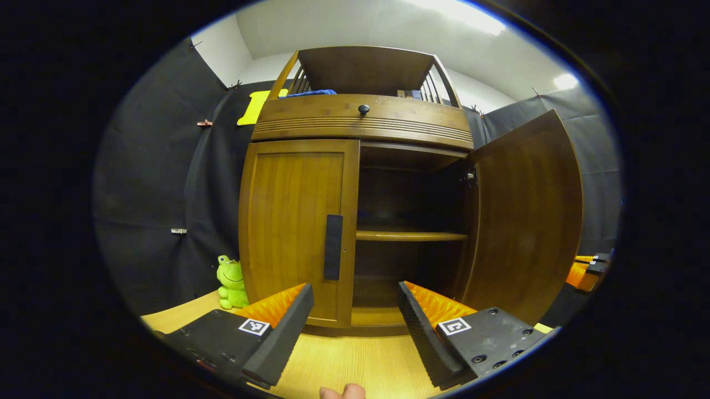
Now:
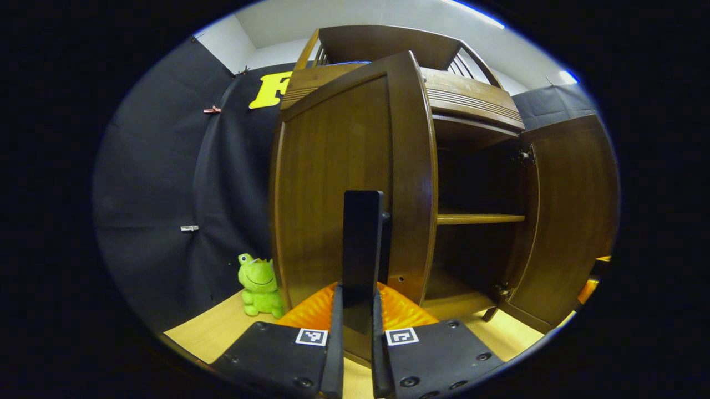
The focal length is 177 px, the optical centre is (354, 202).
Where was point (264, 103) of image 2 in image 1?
[250, 121]
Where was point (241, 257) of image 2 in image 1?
[219, 258]
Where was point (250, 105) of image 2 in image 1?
[238, 122]
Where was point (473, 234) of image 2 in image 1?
[430, 250]
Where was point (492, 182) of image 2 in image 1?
[445, 201]
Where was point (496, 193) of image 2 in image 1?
[447, 212]
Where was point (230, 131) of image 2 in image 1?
[219, 145]
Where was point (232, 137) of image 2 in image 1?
[220, 150]
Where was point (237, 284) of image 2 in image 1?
[216, 281]
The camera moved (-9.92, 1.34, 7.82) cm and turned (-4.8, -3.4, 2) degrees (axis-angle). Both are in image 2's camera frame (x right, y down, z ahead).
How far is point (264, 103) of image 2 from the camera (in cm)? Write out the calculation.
Match in image 1: (250, 121)
Lens distortion: too large to triangulate
Depth by eye: about 76.6 cm
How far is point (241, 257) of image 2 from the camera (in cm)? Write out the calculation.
Match in image 1: (219, 258)
Lens distortion: too large to triangulate
Depth by eye: about 44.8 cm
